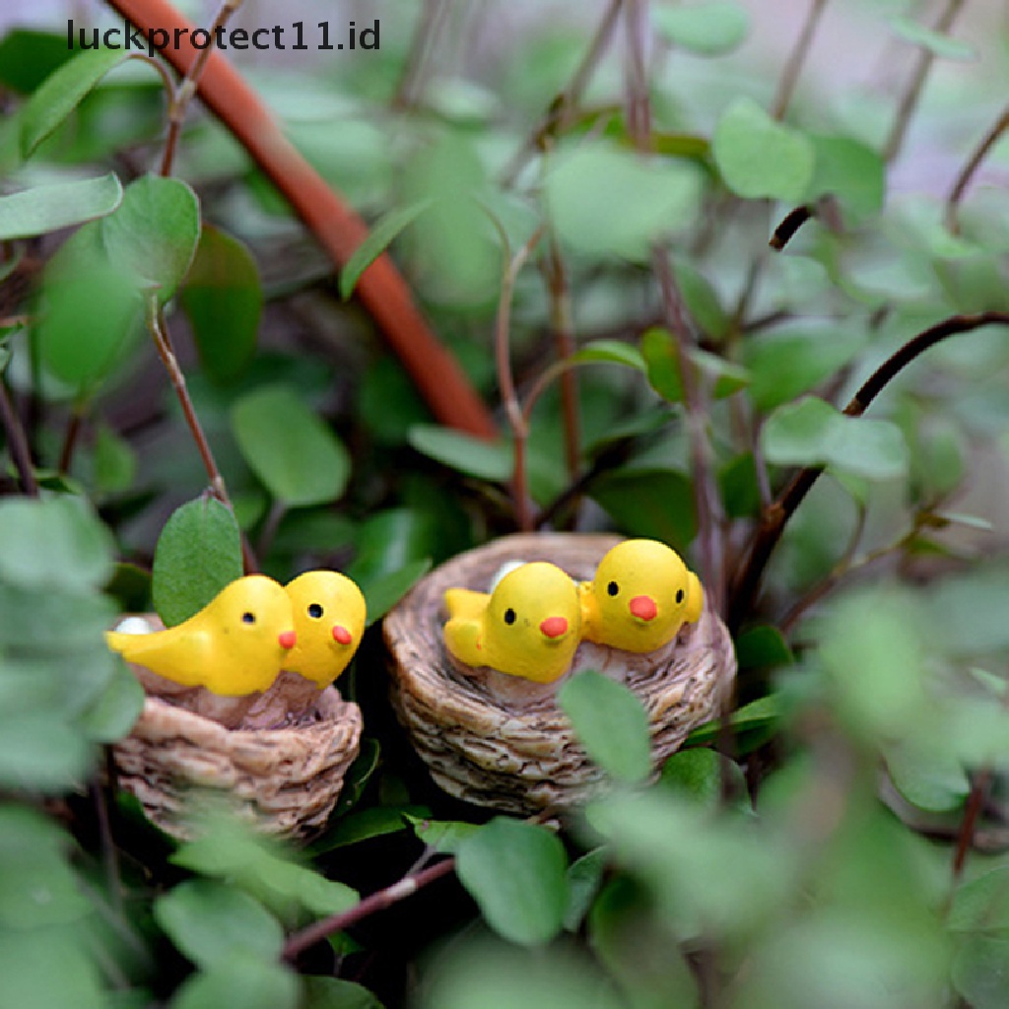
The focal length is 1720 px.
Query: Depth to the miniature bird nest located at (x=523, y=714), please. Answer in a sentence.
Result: From the lens, the miniature bird nest located at (x=523, y=714) is about 14.7 centimeters away.
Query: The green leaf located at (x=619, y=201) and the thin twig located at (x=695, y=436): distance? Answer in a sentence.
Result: The real-world distance between the green leaf located at (x=619, y=201) and the thin twig located at (x=695, y=436) is approximately 2.7 centimeters.
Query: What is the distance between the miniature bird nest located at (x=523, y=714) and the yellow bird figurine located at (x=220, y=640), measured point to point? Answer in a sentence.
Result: Measured in 3D, the distance from the miniature bird nest located at (x=523, y=714) to the yellow bird figurine located at (x=220, y=640) is 2.7 centimeters.
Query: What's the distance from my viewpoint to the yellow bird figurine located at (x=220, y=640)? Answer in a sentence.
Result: The camera depth at the yellow bird figurine located at (x=220, y=640) is 13.7 centimeters.
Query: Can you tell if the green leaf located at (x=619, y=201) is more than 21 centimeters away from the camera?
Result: no
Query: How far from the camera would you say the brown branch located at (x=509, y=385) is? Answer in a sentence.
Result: Seen from the camera, the brown branch located at (x=509, y=385) lies at a depth of 16.6 centimeters.
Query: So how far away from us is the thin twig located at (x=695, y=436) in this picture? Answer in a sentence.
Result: From the viewpoint of this photo, the thin twig located at (x=695, y=436) is 13.8 centimeters away.
